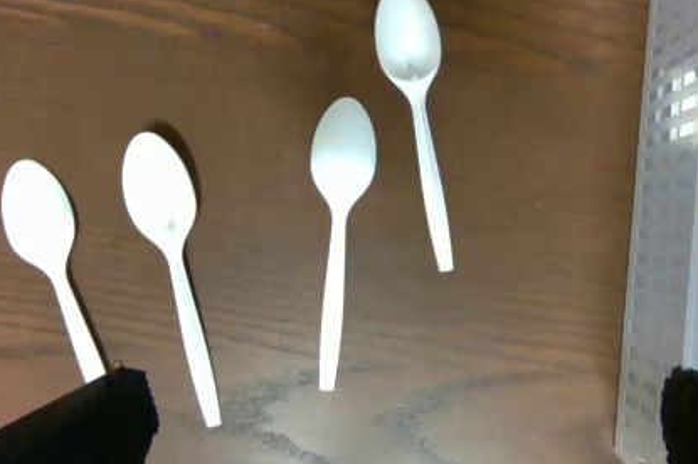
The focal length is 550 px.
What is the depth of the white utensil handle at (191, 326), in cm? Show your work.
Physical span ≈ 9.9 cm
Edges: (176, 256), (213, 425)
Span in pixels = sqrt((213 - 176)^2 + (425 - 256)^2) = 173 px
Depth = focal length * physical span / span in pixels = 550 * 9.9 / 173 = 31.5 cm
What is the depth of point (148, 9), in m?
0.317
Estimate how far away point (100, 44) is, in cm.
31.4
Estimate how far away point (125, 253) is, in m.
0.311
